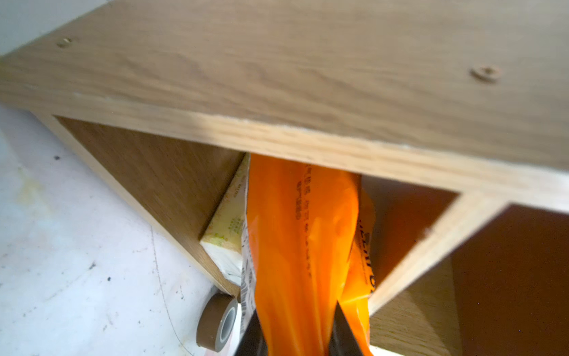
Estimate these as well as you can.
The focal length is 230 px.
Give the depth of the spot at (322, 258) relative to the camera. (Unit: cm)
7.7 centimeters

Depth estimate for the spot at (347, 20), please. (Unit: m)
0.094 meters

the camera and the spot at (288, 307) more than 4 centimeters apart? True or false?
True

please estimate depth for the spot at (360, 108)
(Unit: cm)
6.1 centimeters

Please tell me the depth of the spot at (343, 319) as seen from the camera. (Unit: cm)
7.6 centimeters

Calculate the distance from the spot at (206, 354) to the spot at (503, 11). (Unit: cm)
40.8 centimeters

